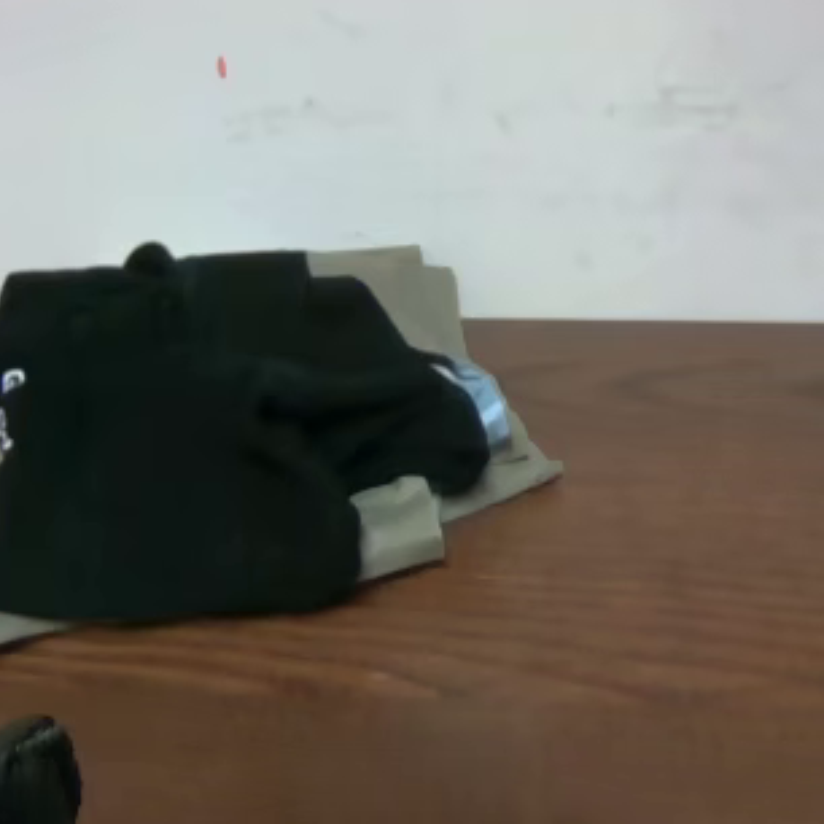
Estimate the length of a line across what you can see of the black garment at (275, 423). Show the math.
Actual size ≈ 19.8 cm
Edge pixels: (0, 443), (475, 410)
Size in the image = √((475 − 0)² + (443 − 410)²) = 476 px
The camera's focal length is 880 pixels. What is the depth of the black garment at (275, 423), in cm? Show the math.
Distance = focal length × actual size / size in the image = 880 × 19.8 / 476 = 36.6 cm
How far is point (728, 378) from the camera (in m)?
0.534
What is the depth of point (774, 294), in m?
0.593
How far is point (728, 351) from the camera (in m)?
0.564
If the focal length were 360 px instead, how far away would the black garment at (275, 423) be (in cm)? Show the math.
Distance = focal length × actual size / size in the image = 360 × 19.8 / 476 = 15.0 cm
